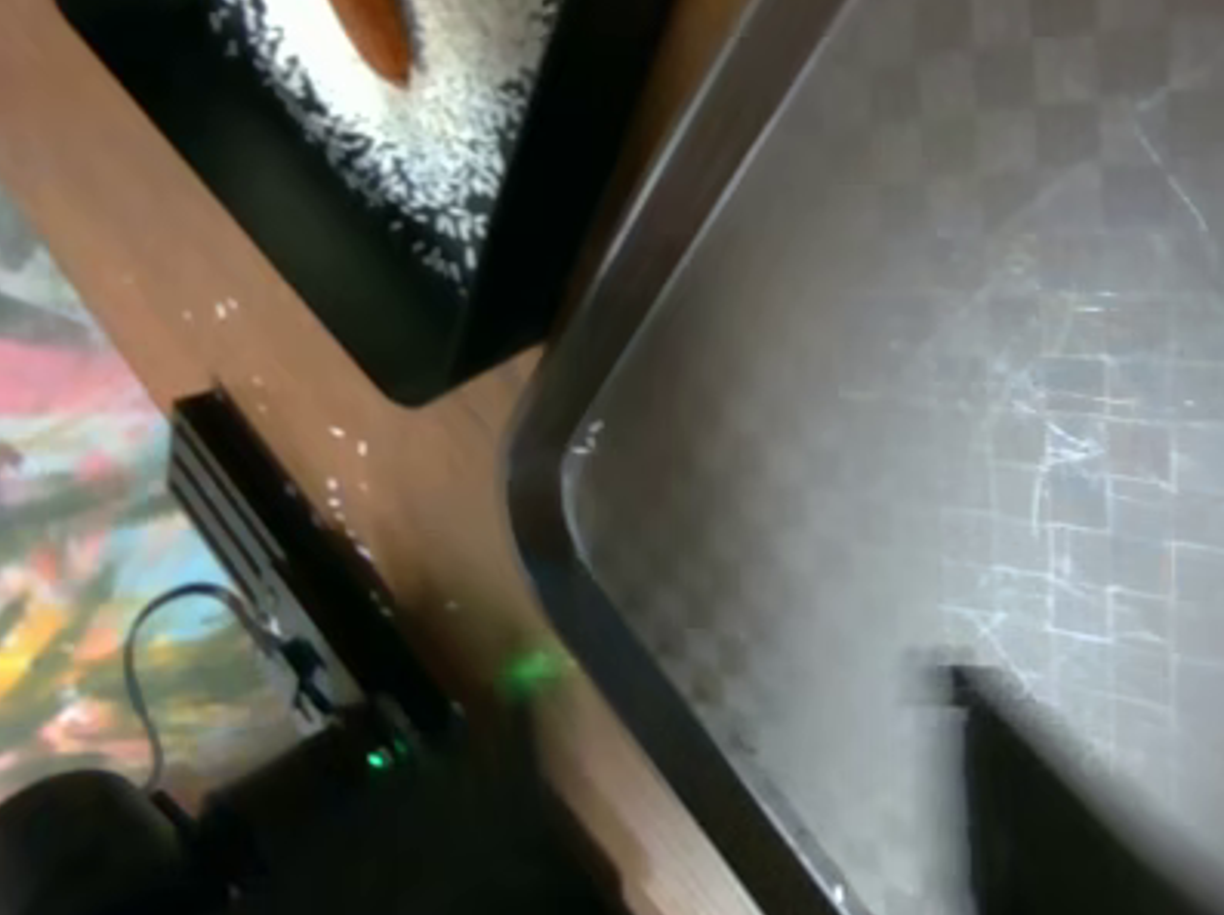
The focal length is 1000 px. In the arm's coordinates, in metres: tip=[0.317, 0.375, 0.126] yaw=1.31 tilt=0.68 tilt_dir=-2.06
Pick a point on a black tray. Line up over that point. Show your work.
Black tray: at (420, 331)
Going straight down, the gripper lands at: (1155, 417)
Gap right in the image ~ -0.224 m
Gap up in the image ~ -0.014 m, after correcting for the viewing angle (in raw pixels, the point is above the landing spot)
Image right, in the arm's axes = (cos(yaw), sin(yaw)) = (cos(1.31), sin(1.31)) = (0.258, 0.966)
Image up, in the arm's axes = (-sin(yaw), cos(yaw)) = (-0.966, 0.258)
Move = gap right * image right + gap up * image up = -0.224 * (0.258, 0.966) + (-0.014) * (-0.966, 0.258) = (-0.044, -0.220) m
Target = tip + move = (0.317, 0.375) + (-0.044, -0.220) = (0.273, 0.155) m
Length of the move = sqrt((-0.044)**2 + (-0.220)**2) = 0.224 m
Lined up before the move (within 0.02 m)? 0.224 >= 0.02, so no
